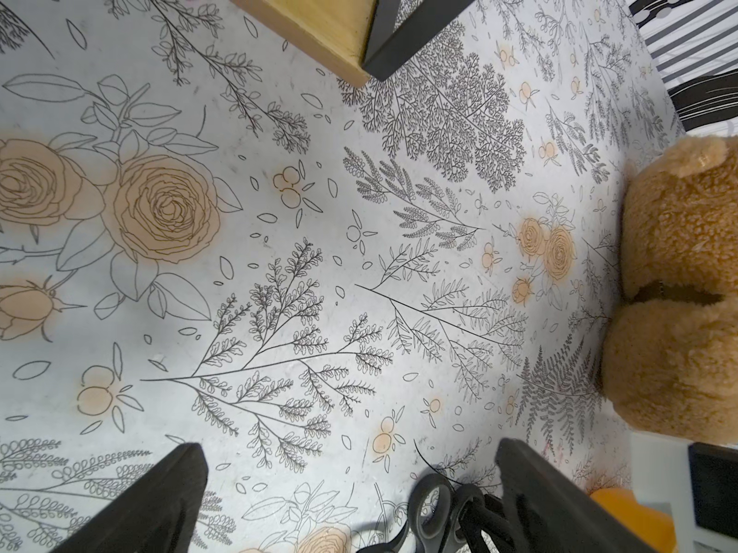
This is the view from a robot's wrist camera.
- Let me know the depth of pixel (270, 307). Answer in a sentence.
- The camera sees pixel (270, 307) at a depth of 5.6 inches.
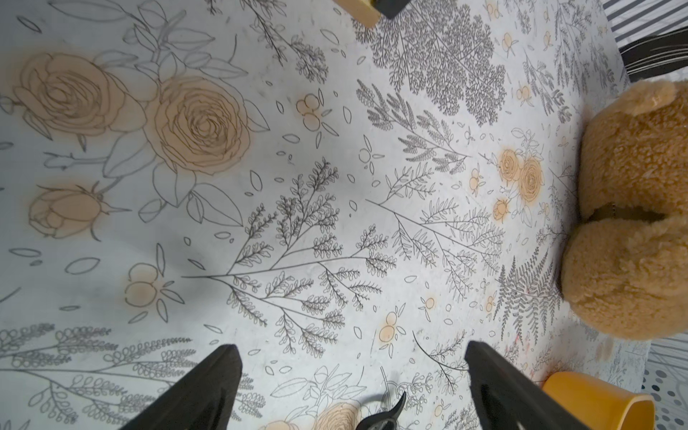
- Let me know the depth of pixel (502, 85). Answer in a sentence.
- The camera sees pixel (502, 85) at a depth of 8.3 inches.
